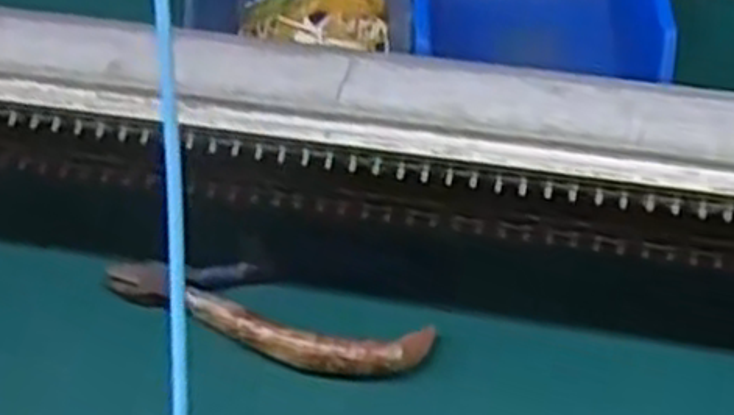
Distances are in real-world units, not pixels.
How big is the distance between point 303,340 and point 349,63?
4.89 inches

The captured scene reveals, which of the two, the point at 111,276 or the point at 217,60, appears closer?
the point at 217,60

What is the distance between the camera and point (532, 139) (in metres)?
0.403

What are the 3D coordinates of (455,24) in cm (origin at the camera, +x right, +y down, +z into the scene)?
(4.9, -10.1, 59.5)

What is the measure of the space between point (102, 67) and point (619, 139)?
0.682 feet

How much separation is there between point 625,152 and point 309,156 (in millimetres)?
122

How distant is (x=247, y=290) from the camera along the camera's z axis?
1.701 ft

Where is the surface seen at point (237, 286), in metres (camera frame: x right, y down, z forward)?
(-0.061, 0.038, 0.515)

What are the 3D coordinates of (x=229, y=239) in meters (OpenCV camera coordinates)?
(-0.064, 0.015, 0.513)

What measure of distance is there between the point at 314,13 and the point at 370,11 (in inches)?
1.22

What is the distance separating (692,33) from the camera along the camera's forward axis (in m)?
0.673

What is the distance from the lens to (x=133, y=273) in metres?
0.514

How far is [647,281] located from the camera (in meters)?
0.431

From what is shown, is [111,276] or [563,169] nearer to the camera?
[563,169]

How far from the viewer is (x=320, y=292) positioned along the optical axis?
0.517 m

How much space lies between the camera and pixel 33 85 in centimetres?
44.7

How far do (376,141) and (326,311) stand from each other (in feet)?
0.439

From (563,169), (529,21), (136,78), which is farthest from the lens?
(529,21)

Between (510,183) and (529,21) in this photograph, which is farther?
(529,21)

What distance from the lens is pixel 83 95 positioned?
44.2 cm

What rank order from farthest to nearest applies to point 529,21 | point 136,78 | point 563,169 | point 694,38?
point 694,38 > point 529,21 > point 136,78 > point 563,169

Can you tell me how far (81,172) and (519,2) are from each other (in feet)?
0.855

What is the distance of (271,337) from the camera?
0.480m
